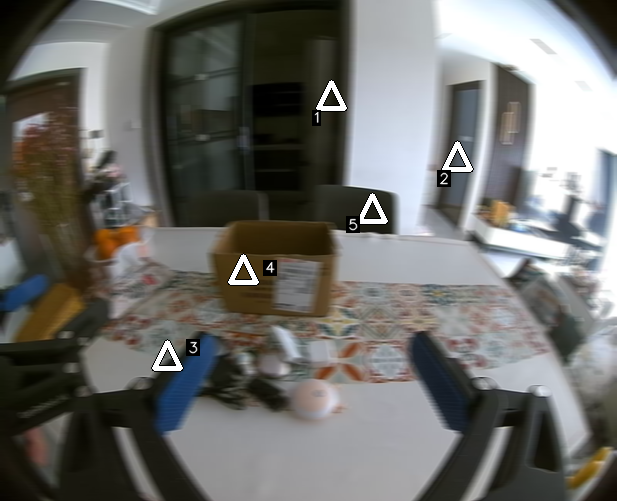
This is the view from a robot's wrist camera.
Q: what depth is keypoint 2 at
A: 3010 mm
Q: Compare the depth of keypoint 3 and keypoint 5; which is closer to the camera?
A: keypoint 3
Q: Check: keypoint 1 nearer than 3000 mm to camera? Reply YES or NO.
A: YES
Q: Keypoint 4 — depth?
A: 431 mm
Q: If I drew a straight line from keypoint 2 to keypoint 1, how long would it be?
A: 2776 mm
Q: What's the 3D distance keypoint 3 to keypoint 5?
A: 918 mm
